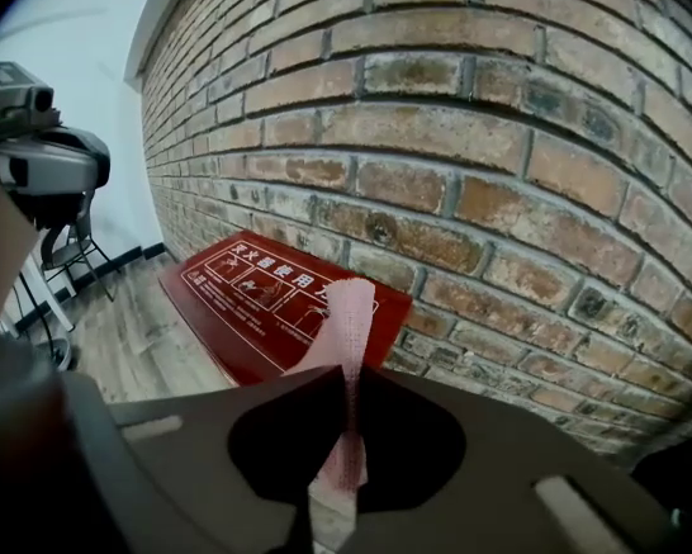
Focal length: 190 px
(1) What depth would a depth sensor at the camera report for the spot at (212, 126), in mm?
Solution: 328
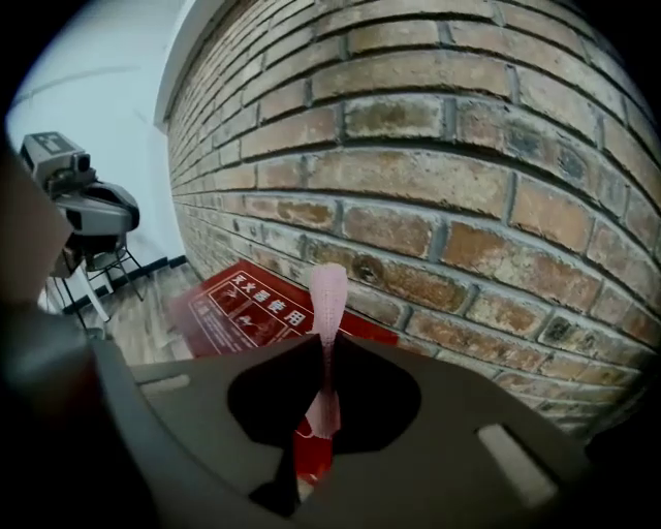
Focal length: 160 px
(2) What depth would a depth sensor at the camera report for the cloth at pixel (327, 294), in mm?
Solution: 102
